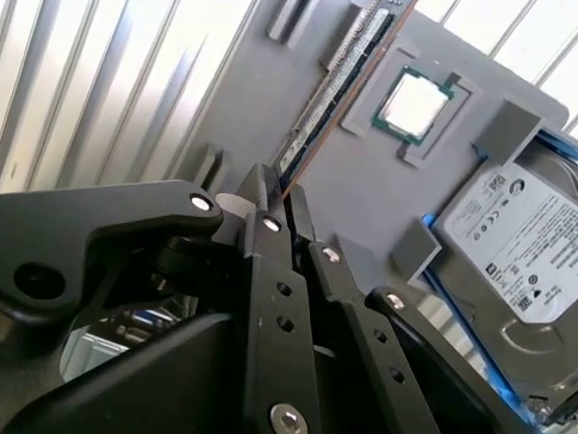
Prompt: What's the distance between the ram at 348,63 and the hard drive at 533,242?
Response: Roughly 169mm

Prompt: the camera and the ram at 348,63 more than 210mm apart?
Response: No

Prompt: If you measured from the camera, would the point at 409,354 or the grey tray at 372,208 be closer?
Response: The point at 409,354

Prompt: Depth reading at the point at 210,125?
Response: Roughly 286mm

Prompt: Now determine: the point at 63,305 or the square silver CPU chip at 414,106, which is farther from the camera?
Response: The square silver CPU chip at 414,106

Prompt: Kindly provide the distance between the square silver CPU chip at 414,106 and the grey tray at 372,208.
Response: Roughly 75mm

